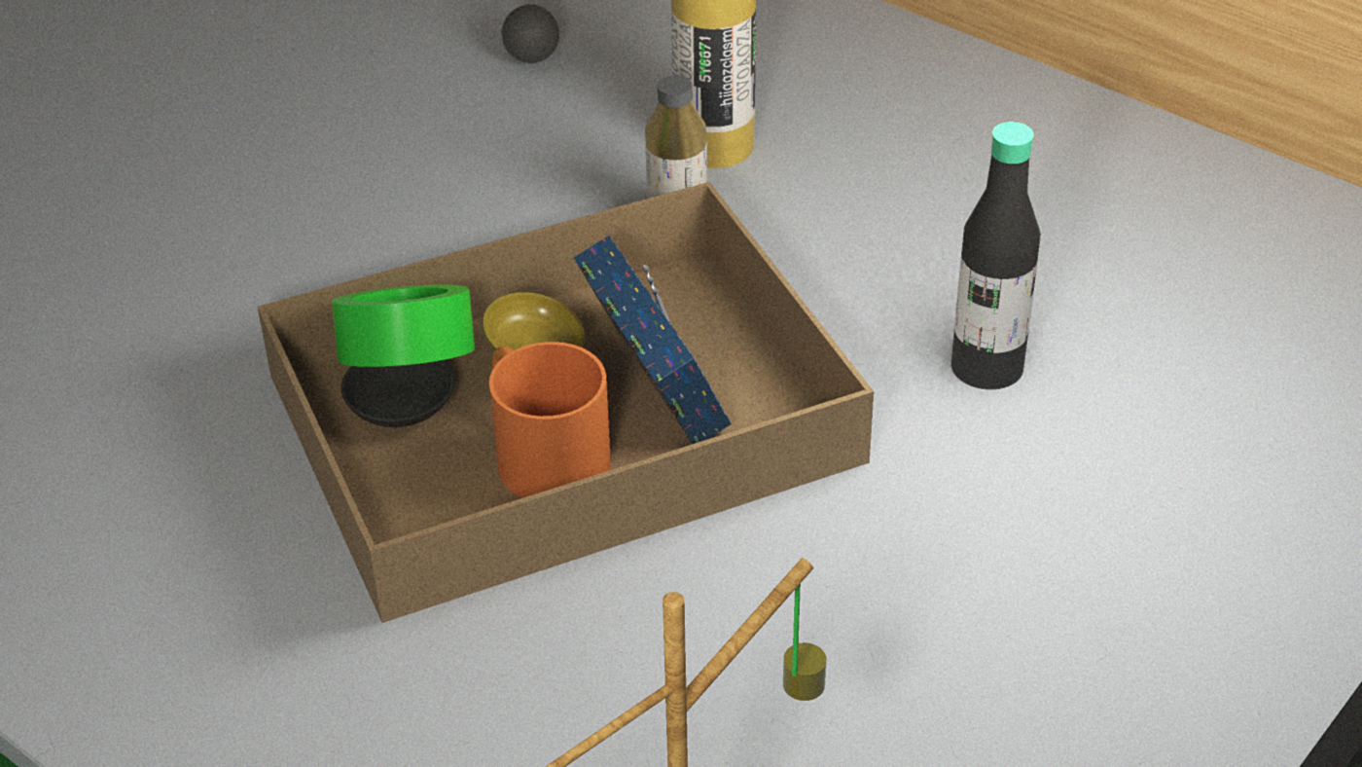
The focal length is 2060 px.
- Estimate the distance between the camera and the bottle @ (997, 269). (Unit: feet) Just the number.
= 5.2
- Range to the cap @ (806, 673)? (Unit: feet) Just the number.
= 4.0
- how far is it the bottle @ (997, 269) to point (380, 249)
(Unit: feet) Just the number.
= 1.9
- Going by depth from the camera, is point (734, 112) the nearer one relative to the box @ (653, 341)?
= Nope.
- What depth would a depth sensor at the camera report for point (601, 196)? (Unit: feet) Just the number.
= 6.2
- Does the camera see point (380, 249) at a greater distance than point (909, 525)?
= Yep.
